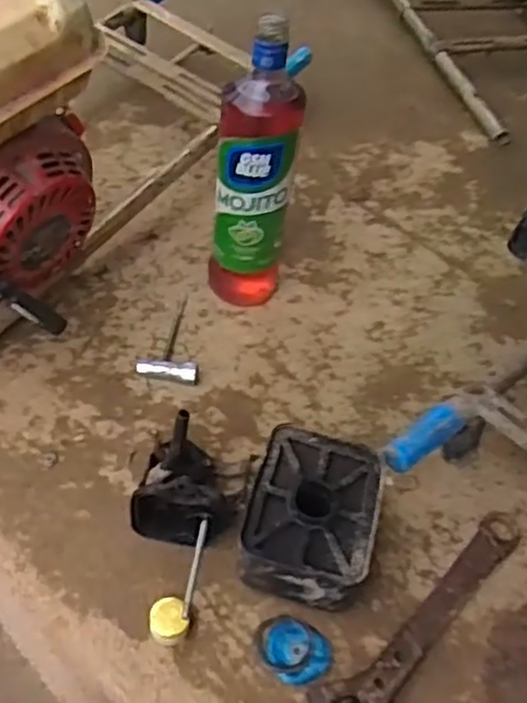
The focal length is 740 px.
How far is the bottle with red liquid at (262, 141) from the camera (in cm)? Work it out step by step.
Opposite edges: (271, 13), (245, 306)
Actual size parallel to the image plane ≈ 30.1 cm
Size in pixels = sqrt((271 - 245)^2 + (306 - 13)^2) = 294 px
Depth = focal length * actual size / size in pixels = 740 * 30.1 / 294 = 75.8 cm
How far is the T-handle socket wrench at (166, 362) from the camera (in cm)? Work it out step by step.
Opposite edges: (185, 297), (185, 385)
Actual size parallel to the image plane ≈ 9.5 cm
Size in pixels = 385 - 297 = 88 px
Depth = focal length * actual size / size in pixels = 740 * 9.5 / 88 = 79.9 cm
